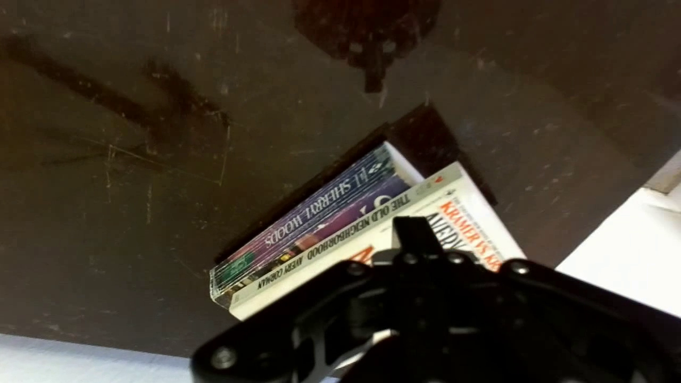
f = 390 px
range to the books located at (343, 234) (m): 0.232
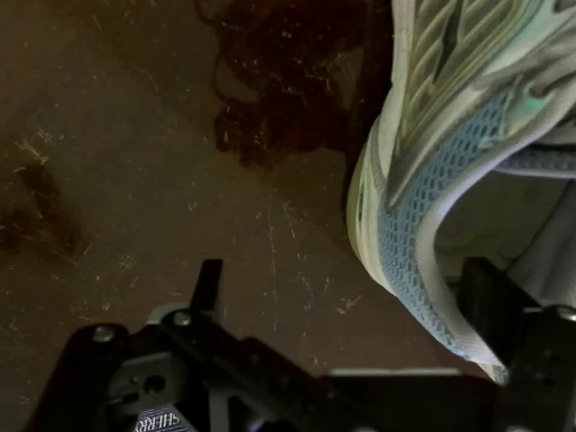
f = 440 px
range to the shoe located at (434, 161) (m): 0.146
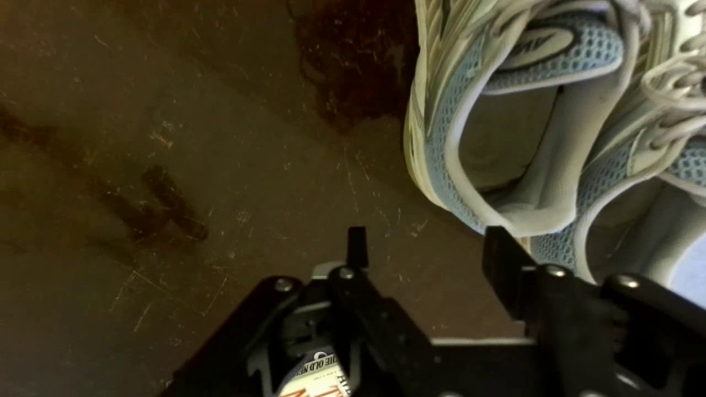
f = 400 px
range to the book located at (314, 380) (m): 0.314
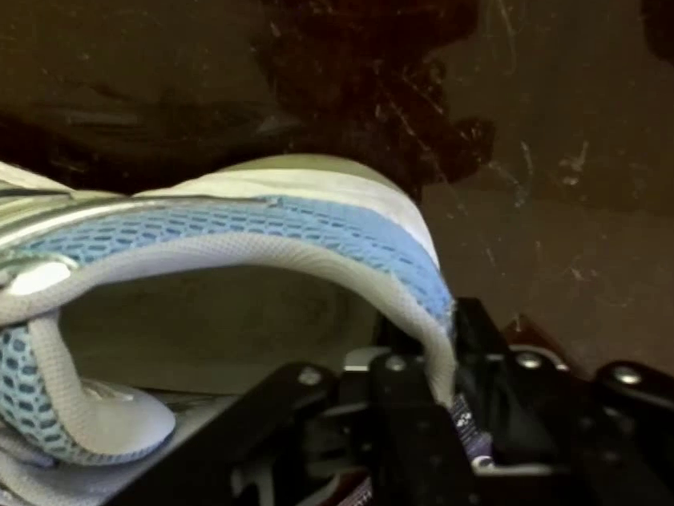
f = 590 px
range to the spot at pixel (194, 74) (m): 0.218
